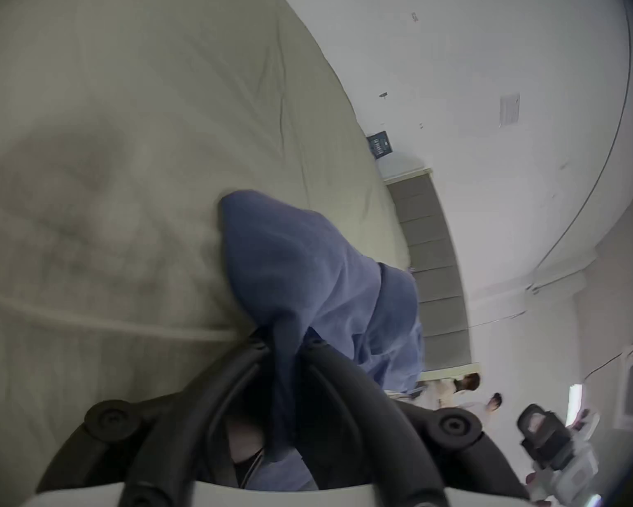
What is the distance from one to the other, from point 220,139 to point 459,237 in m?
2.753

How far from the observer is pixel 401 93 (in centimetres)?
95.8

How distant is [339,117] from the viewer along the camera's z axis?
18.50 inches

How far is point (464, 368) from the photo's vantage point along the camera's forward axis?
2.852 ft

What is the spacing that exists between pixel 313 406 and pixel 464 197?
2127 mm

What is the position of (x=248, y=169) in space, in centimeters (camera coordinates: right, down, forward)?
(-4.1, -5.1, 13.2)

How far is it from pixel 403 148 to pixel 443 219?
19.55 inches

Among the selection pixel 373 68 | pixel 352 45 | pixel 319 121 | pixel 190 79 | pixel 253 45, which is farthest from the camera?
pixel 373 68

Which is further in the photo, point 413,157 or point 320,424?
point 413,157

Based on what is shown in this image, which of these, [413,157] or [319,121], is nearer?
[319,121]

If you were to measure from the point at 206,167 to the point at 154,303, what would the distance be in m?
0.069

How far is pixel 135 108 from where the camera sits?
6.2 cm

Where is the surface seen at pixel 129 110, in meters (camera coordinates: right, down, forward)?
(-0.073, -0.056, 0.059)

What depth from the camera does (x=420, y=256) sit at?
1.165 meters

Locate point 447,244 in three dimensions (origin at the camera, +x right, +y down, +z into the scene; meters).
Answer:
(0.695, -0.032, 1.125)

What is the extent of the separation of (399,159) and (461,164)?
0.501 meters

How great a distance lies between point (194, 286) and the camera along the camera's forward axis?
8.6cm

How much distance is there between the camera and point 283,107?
7.82 inches

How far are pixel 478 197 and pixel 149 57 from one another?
225.6cm

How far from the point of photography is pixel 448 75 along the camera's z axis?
831 millimetres

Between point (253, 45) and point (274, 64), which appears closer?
point (253, 45)

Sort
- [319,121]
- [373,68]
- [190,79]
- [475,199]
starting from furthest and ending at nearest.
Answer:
1. [475,199]
2. [373,68]
3. [319,121]
4. [190,79]

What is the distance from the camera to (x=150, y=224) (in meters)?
0.069
